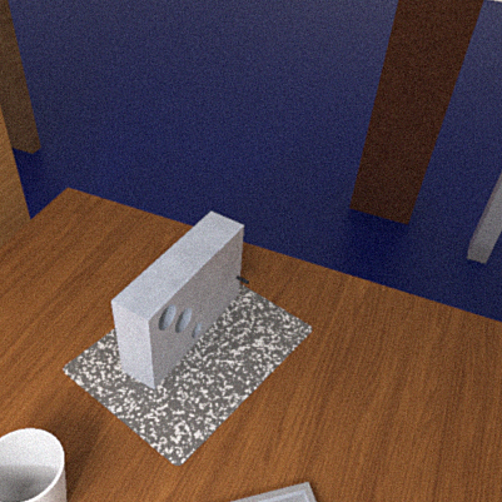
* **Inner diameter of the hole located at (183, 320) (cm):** 4
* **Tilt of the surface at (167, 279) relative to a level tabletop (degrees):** 0
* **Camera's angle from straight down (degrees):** 49
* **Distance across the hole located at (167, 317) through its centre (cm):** 4
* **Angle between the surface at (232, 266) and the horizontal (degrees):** 90
